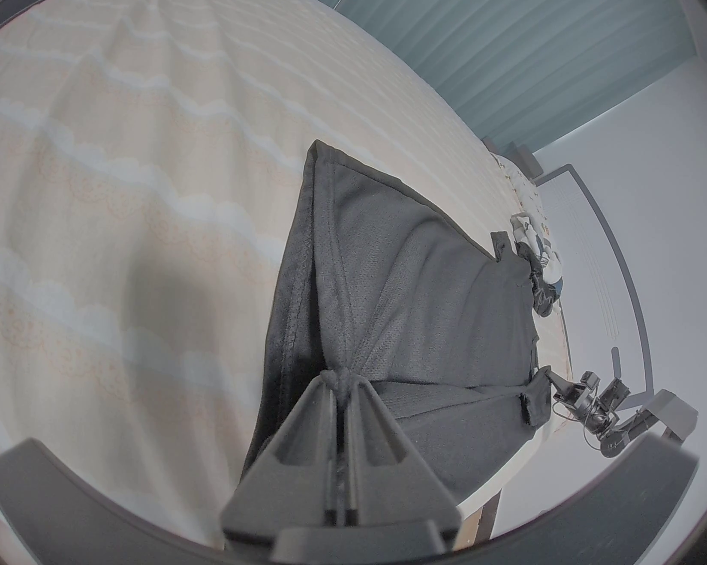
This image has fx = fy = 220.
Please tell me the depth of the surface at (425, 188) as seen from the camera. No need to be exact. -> about 29 centimetres
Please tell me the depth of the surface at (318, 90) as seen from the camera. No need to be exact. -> about 21 centimetres
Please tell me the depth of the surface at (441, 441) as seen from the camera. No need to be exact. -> about 16 centimetres
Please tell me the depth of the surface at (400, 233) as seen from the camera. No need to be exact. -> about 19 centimetres
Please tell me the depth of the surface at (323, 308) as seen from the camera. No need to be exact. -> about 12 centimetres
